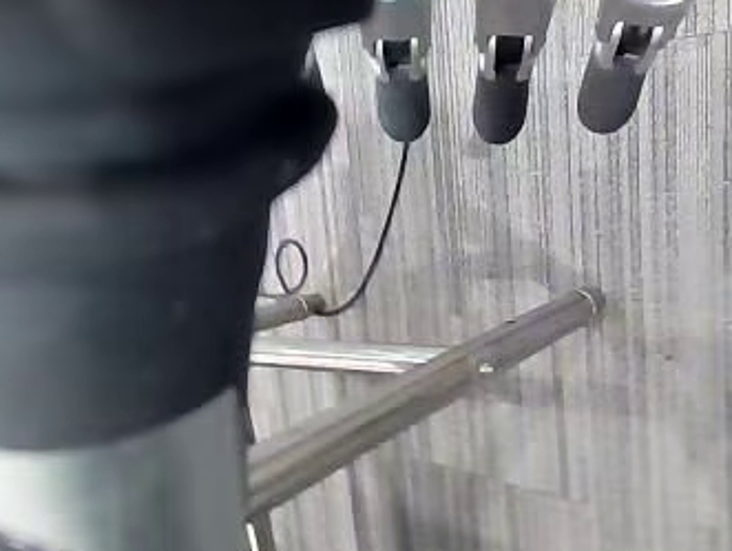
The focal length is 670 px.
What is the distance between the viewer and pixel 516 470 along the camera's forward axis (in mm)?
762

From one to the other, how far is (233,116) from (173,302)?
1.9 centimetres

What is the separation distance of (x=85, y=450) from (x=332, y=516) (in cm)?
97.7

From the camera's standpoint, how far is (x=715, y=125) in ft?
1.817

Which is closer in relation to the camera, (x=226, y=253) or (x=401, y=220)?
(x=226, y=253)

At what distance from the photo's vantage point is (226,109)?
0.183 feet

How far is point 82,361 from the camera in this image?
0.210 ft

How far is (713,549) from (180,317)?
2.339 ft

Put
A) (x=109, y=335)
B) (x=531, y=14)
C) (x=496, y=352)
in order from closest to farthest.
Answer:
(x=109, y=335) < (x=531, y=14) < (x=496, y=352)

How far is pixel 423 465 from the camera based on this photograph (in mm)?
853

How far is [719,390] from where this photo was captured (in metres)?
0.596

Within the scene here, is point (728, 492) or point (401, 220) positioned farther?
point (401, 220)

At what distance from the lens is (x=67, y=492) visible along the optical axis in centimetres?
7.3

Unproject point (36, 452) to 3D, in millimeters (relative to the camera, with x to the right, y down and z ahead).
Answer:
(-33, 18, 70)

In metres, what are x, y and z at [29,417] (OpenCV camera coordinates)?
(-0.032, 0.014, 0.067)

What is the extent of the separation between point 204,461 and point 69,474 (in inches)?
0.54

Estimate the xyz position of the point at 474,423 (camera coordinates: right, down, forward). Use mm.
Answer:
(127, 173, 788)

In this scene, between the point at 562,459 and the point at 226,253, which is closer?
the point at 226,253

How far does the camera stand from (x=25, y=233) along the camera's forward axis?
0.055 m

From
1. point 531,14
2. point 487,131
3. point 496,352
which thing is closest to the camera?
point 531,14

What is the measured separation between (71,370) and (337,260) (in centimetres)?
81.4

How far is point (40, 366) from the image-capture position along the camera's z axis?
6.3 cm
